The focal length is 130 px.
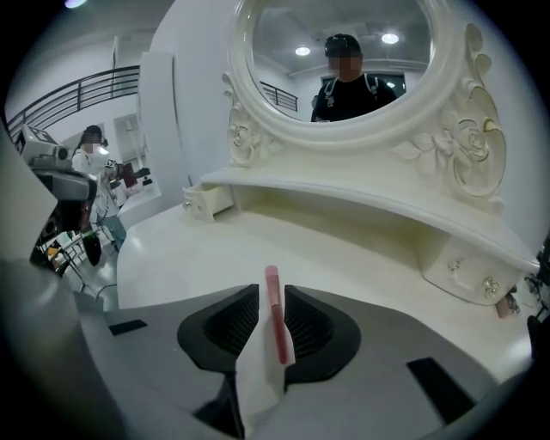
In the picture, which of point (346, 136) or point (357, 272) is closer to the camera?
point (357, 272)

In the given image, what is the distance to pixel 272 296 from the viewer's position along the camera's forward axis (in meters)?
0.13

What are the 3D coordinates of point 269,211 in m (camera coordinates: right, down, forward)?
(-0.013, -0.022, 0.317)

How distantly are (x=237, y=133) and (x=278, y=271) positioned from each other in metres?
0.38

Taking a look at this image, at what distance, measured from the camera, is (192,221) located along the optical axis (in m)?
0.31

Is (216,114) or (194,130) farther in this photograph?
(194,130)

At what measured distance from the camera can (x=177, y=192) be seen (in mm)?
845

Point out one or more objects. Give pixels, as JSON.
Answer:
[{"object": "pink makeup stick", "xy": [273, 314]}]

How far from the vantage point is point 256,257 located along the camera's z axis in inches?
7.31

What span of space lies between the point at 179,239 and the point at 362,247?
34.5cm

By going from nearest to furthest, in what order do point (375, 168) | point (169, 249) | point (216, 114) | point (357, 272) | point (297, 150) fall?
point (357, 272), point (375, 168), point (169, 249), point (297, 150), point (216, 114)

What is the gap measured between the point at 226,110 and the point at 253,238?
0.50m

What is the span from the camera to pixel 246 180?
0.793ft

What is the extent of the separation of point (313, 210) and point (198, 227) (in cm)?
26.7

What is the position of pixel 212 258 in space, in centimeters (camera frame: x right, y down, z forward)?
(-9.7, 5.9, 18.7)

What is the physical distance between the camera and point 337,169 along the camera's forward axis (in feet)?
0.75

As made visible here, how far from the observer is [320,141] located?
8.67 inches

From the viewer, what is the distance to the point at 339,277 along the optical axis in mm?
142
